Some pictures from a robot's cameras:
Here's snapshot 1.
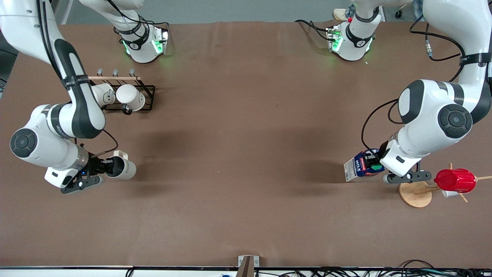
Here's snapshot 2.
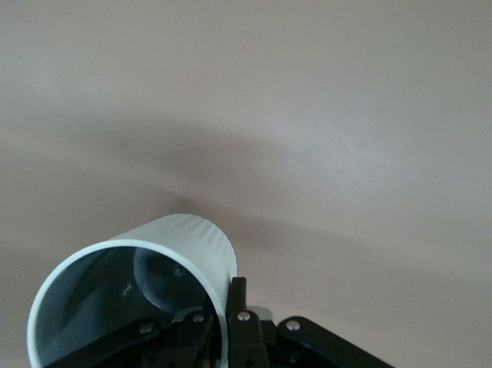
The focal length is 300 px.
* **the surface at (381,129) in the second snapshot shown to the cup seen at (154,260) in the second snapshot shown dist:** 9 in.
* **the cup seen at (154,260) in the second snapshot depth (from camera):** 8 in.
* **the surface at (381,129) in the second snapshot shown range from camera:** 11 in.
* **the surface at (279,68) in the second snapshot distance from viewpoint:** 11 in.
